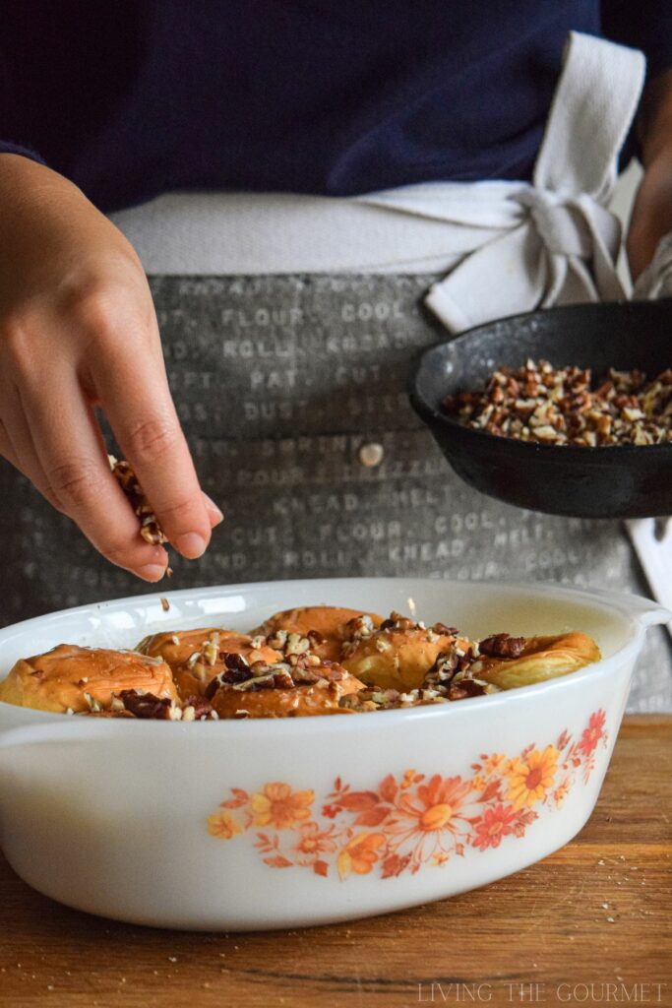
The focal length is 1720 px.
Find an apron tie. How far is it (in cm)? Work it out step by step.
Pixel: (558, 200)
Edge pixels: (488, 321), (629, 48)
Size in the image = sqrt((629 - 488)^2 + (321 - 48)^2) = 307 px
Real size ≈ 18.9 cm
Distance from the camera = focal length * real size / size in the image = 1720 * 18.9 / 307 = 105.9 cm
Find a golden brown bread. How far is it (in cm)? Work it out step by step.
Pixel: (289, 696)
Edge pixels: (213, 706), (362, 685)
Size in the image = sqrt((362 - 213)^2 + (706 - 685)^2) = 150 px
Real size ≈ 6.2 cm
Distance from the camera = focal length * real size / size in the image = 1720 * 6.2 / 150 = 71.1 cm
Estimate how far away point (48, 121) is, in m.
1.001
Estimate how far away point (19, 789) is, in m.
0.678
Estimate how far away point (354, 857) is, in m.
0.673
